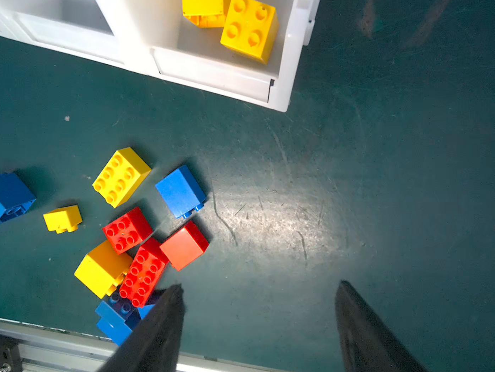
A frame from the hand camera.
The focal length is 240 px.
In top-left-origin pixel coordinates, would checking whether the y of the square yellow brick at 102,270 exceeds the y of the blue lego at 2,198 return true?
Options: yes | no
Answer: yes
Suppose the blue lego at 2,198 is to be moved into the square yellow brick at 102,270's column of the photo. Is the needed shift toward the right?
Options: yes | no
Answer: yes
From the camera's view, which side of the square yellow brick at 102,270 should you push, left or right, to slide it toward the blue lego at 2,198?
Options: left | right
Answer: right
